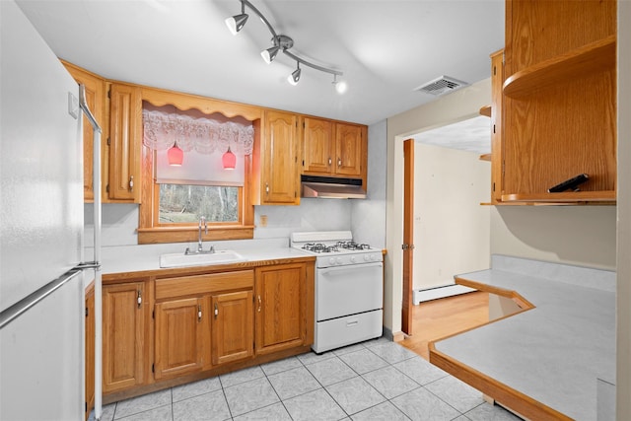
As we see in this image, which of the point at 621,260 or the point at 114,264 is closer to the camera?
the point at 621,260

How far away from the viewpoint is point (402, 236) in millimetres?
3197

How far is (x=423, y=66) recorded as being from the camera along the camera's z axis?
2039 millimetres

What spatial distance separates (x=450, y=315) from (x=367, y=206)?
1809 mm

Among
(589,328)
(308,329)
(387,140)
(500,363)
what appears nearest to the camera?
(500,363)

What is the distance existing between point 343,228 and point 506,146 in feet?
7.88

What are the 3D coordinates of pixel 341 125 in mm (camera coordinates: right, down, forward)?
(287, -932, 3307)

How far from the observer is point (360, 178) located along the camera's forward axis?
3455mm

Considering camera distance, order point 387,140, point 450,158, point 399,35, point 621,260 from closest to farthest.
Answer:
point 621,260 → point 399,35 → point 387,140 → point 450,158

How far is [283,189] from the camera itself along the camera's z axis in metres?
2.99

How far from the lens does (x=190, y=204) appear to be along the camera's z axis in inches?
115

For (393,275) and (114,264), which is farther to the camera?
(393,275)

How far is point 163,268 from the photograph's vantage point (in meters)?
2.16

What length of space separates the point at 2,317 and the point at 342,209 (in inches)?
130

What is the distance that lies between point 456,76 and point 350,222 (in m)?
2.02

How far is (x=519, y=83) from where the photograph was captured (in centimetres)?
118

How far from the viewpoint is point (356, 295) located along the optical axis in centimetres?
294

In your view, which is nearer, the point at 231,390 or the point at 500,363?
the point at 500,363

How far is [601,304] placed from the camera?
1386mm

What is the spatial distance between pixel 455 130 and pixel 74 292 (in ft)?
12.9

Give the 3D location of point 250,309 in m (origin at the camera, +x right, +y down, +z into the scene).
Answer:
(-0.54, 0.82, 2.50)

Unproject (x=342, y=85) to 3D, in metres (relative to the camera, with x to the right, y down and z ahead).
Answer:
(0.19, -0.90, 2.16)

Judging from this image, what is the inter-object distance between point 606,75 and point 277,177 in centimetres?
235
